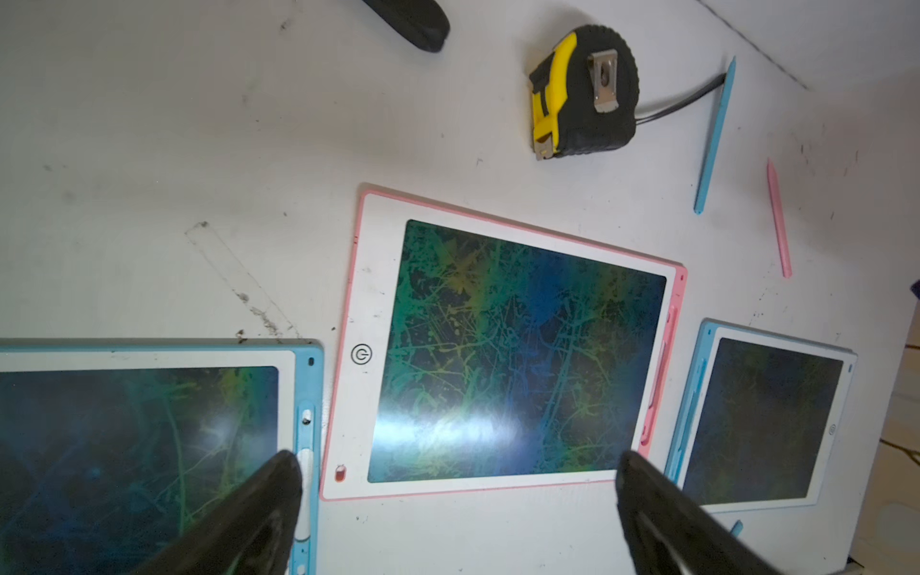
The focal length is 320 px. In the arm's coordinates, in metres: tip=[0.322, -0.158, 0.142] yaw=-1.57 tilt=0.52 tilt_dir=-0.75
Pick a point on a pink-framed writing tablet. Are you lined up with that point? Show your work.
Pink-framed writing tablet: pixel (509, 326)
Where the gripper would land: (387, 349)
Offset right in the picture ≈ 0.089 m
Offset up in the picture ≈ 0.008 m
Picture right, in the arm's axes = (cos(yaw), sin(yaw)) = (cos(-1.57), sin(-1.57)) = (0.001, -1.000)
Picture up, in the arm's axes = (-sin(yaw), cos(yaw)) = (1.000, 0.001)
Move = offset right · picture right + offset up · picture up = 0.089 · (0.001, -1.000) + 0.008 · (1.000, 0.001) = (0.008, -0.089) m
Goal = tip + move = (0.322, -0.158) + (0.008, -0.089) = (0.330, -0.247) m
Length of the move = √(0.008² + (-0.089)²) = 0.089 m
Lined up (within 0.02 m)? 0.089 ≥ 0.02, so no
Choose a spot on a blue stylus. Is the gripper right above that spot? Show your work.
Blue stylus: pixel (730, 74)
Where the gripper would land: (387, 349)
Offset right in the picture ≈ 0.298 m
Offset up in the picture ≈ 0.204 m
Picture right, in the arm's axes = (cos(yaw), sin(yaw)) = (cos(-1.57), sin(-1.57)) = (0.001, -1.000)
Picture up, in the arm's axes = (-sin(yaw), cos(yaw)) = (1.000, 0.001)
Move = offset right · picture right + offset up · picture up = 0.298 · (0.001, -1.000) + 0.204 · (1.000, 0.001) = (0.204, -0.298) m
Goal = tip + move = (0.322, -0.158) + (0.204, -0.298) = (0.526, -0.456) m
Length of the move = √(0.204² + (-0.298)²) = 0.361 m
Lined up (within 0.02 m)? 0.361 ≥ 0.02, so no
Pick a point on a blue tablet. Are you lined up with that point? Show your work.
Blue tablet: pixel (768, 384)
Where the gripper would land: (387, 349)
Offset right in the picture ≈ 0.407 m
Offset up in the picture ≈ -0.076 m
Picture right, in the arm's axes = (cos(yaw), sin(yaw)) = (cos(-1.57), sin(-1.57)) = (0.001, -1.000)
Picture up, in the arm's axes = (-sin(yaw), cos(yaw)) = (1.000, 0.001)
Move = offset right · picture right + offset up · picture up = 0.407 · (0.001, -1.000) + (-0.076) · (1.000, 0.001) = (-0.076, -0.407) m
Goal = tip + move = (0.322, -0.158) + (-0.076, -0.407) = (0.246, -0.565) m
Length of the move = √((-0.076)² + (-0.407)²) = 0.414 m
Lined up (within 0.02 m)? 0.414 ≥ 0.02, so no
